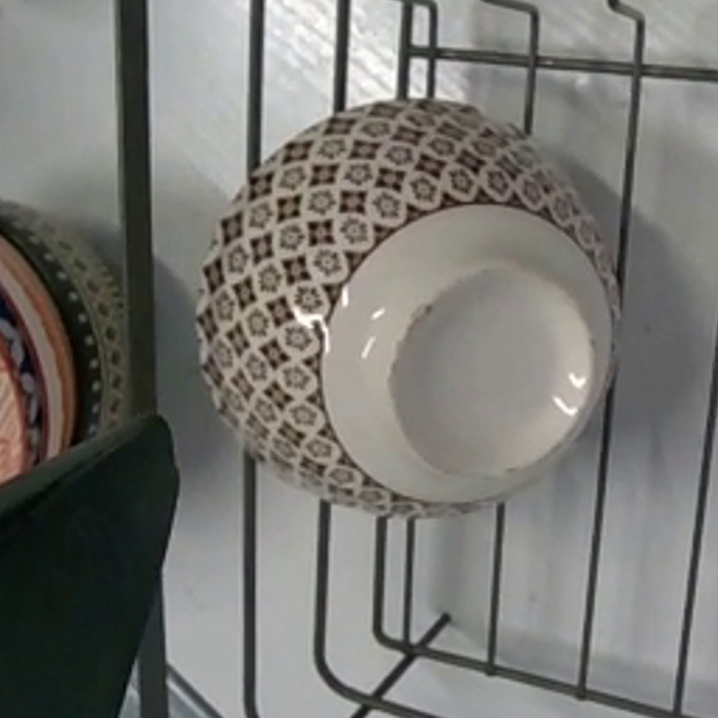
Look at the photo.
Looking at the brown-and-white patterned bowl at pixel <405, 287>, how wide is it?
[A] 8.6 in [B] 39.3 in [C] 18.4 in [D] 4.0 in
D
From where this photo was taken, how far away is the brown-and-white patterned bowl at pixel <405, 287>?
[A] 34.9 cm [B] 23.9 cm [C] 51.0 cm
B
